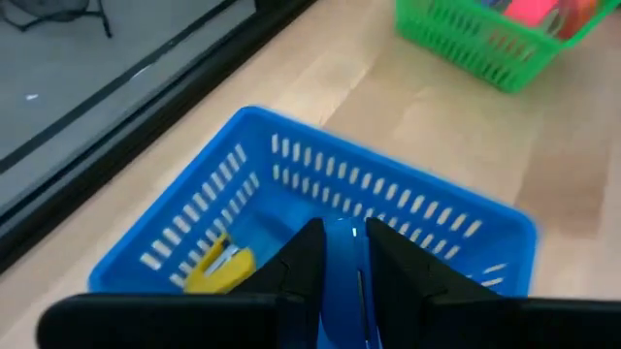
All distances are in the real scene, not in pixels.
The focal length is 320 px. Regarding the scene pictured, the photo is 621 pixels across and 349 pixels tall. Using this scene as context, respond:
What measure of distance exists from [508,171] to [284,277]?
0.681 ft

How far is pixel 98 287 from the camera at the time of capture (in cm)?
11.9

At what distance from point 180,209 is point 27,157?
155.6 cm

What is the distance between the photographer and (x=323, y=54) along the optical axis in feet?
0.932

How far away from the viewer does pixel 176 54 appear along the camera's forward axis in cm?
161.7

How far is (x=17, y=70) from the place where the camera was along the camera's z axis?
5.076 ft

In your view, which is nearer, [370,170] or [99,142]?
[370,170]

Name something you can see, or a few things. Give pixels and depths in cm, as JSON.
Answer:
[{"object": "blue basket", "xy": [291, 184], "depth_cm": 19.7}]

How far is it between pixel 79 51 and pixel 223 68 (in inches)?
74.07

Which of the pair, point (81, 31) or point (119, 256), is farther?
point (81, 31)

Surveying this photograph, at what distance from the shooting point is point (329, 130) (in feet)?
0.773

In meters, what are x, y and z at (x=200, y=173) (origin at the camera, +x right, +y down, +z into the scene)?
(-0.055, -0.002, 0.154)

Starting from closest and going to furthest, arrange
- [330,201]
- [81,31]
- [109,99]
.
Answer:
[330,201]
[109,99]
[81,31]

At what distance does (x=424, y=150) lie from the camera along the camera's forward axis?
0.738 feet

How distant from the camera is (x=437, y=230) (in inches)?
6.33

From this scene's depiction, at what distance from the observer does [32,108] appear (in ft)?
4.613

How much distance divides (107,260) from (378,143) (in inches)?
6.94

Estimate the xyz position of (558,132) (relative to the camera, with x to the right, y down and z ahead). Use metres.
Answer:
(0.184, -0.034, 0.233)
